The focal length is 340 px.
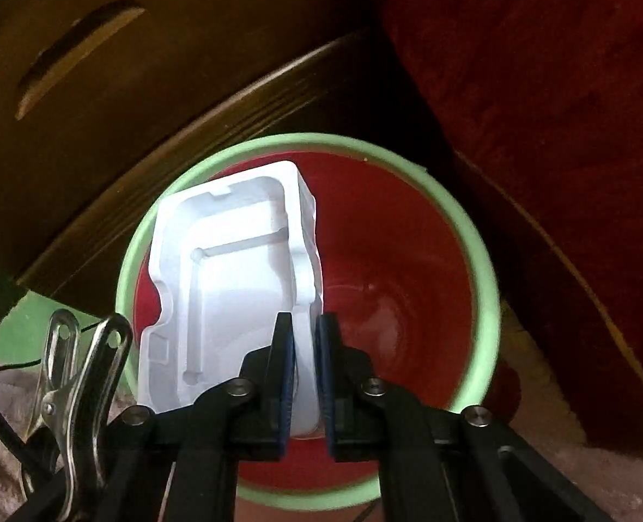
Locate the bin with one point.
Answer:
(473, 252)

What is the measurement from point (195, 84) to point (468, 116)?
7.47 inches

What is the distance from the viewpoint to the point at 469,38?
147 mm

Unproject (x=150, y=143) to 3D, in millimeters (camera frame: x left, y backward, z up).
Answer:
(121, -205, 82)

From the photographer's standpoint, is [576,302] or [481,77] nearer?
[481,77]

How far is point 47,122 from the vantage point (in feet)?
0.46

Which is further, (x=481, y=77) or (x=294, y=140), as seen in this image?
(x=294, y=140)

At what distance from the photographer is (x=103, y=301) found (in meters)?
0.30

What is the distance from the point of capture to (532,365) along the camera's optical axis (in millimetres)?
306

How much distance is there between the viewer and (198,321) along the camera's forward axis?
0.445 feet

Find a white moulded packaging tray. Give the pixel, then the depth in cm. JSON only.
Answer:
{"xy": [228, 284], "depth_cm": 14.2}

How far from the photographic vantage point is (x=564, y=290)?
0.24 meters

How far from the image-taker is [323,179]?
0.24 metres

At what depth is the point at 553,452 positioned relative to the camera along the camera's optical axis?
26.1cm

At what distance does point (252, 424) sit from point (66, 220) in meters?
0.24

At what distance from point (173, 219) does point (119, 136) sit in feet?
0.34

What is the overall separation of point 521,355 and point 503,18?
0.32 m

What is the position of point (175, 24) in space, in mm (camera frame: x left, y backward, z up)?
(84, -145, 136)

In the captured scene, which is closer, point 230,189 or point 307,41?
point 230,189
